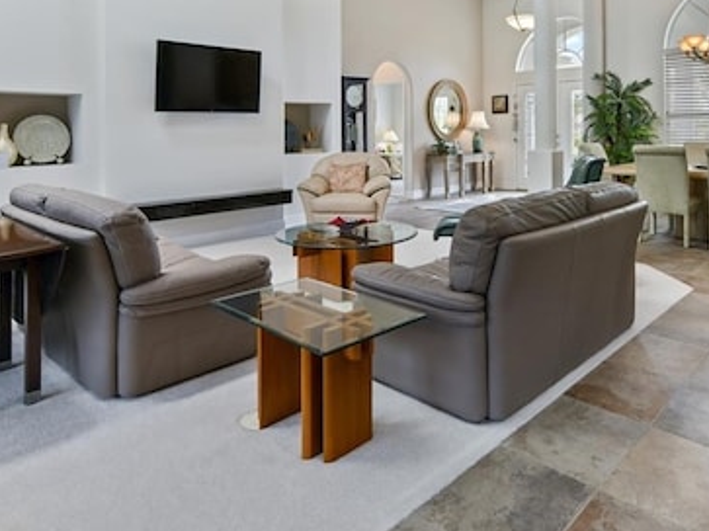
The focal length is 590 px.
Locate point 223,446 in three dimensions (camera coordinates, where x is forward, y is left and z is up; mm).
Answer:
(2304, 476, -666)

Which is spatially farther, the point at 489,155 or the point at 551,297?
the point at 489,155

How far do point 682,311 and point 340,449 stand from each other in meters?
2.66

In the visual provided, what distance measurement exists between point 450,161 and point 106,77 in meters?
5.97

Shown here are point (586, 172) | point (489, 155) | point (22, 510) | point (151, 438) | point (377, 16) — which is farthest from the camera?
point (489, 155)

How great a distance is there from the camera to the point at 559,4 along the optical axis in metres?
9.34

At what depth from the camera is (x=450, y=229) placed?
4.67m

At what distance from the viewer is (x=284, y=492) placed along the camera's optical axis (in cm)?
199

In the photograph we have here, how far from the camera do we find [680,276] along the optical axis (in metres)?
4.55

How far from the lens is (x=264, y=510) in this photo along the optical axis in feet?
6.25

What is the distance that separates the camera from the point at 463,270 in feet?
7.54

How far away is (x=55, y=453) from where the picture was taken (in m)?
2.32

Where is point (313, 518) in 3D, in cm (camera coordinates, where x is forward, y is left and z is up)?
(185, 11, -75)

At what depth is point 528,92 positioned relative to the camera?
10.2 m

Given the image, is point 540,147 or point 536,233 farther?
point 540,147

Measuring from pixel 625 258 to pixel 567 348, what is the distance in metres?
0.77

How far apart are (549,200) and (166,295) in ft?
5.66

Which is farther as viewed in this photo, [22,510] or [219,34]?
[219,34]

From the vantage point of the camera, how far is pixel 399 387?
2659mm

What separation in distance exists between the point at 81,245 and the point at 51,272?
0.72 ft

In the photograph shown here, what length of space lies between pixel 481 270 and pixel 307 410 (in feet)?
2.70

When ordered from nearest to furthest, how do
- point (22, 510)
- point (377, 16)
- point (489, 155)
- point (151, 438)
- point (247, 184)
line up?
1. point (22, 510)
2. point (151, 438)
3. point (247, 184)
4. point (377, 16)
5. point (489, 155)

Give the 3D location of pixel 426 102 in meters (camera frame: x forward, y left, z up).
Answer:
(9.74, -1.24, 2.75)
